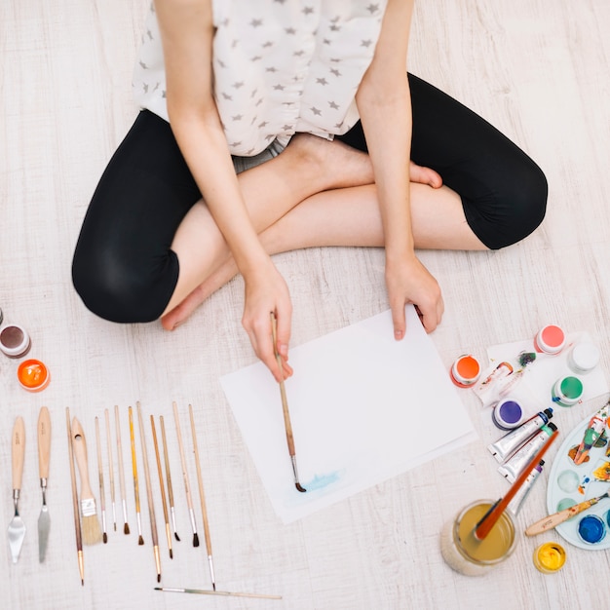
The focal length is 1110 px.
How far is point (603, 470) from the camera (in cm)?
152.1
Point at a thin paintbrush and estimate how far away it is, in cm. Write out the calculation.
Pixel: (202, 500)
Endpoints: (190, 404), (215, 590)
Size in pixels = √((215 − 190)² + (590 − 404)²) = 188 px
Physical size ≈ 25.0 cm
Distance = focal length × physical size / size in pixels = 1110 × 25.0 / 188 = 147.6 cm
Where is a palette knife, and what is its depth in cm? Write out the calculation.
Pixel: (44, 476)
Endpoints: (42, 560), (44, 406)
Size in pixels = √((44 − 42)² + (560 − 406)²) = 154 px
Physical size ≈ 20.6 cm
Distance = focal length × physical size / size in pixels = 1110 × 20.6 / 154 = 148.5 cm
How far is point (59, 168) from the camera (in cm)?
162.7
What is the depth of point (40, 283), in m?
1.57
